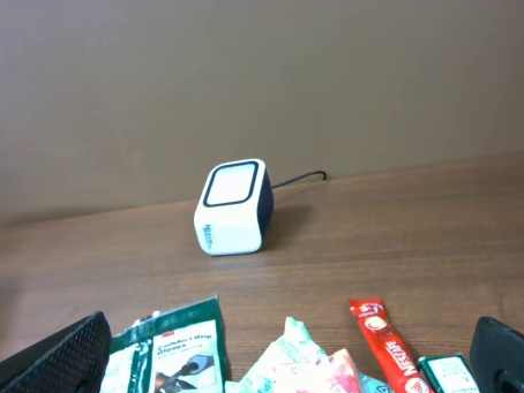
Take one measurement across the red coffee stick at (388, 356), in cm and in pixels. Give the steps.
Actual span ≈ 2.2 cm
Endpoints: (379, 362), (405, 347)
Span in pixels = sqrt((405 - 379)^2 + (362 - 347)^2) = 30 px
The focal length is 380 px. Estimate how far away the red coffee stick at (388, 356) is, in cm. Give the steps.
Depth = focal length * actual span / span in pixels = 380 * 2.2 / 30 = 27.9 cm
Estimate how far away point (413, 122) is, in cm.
57.2
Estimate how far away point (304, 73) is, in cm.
56.6
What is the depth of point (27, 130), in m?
0.705
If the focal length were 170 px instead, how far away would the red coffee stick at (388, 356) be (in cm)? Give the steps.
Depth = focal length * actual span / span in pixels = 170 * 2.2 / 30 = 12.5 cm
